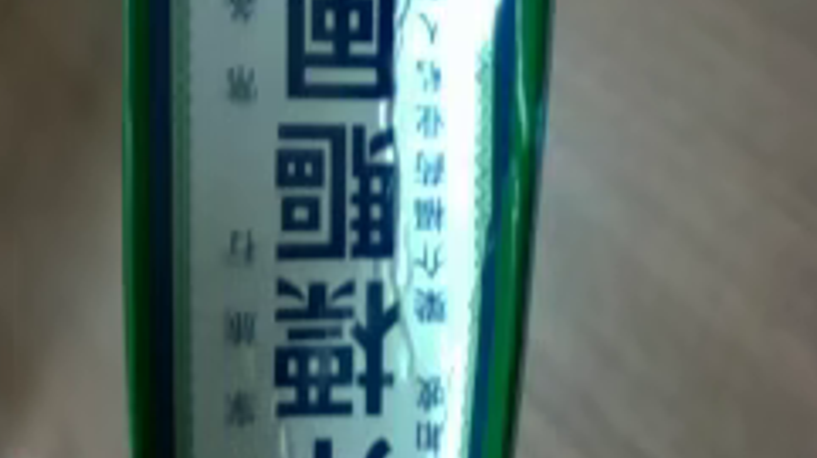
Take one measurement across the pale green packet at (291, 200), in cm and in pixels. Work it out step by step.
True size ≈ 2.8 cm
Endpoints: (127, 200), (533, 200)
Size in pixels = 533 − 127 = 406 px
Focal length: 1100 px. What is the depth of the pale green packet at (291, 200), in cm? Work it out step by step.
Distance from the camera = focal length × true size ÷ size in pixels = 1100 × 2.8 ÷ 406 = 7.6 cm
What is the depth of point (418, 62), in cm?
7.4
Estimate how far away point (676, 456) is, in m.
0.295
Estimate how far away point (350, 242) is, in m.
0.075
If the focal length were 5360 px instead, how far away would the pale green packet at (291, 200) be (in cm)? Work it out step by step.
Distance from the camera = focal length × true size ÷ size in pixels = 5360 × 2.8 ÷ 406 = 37.0 cm
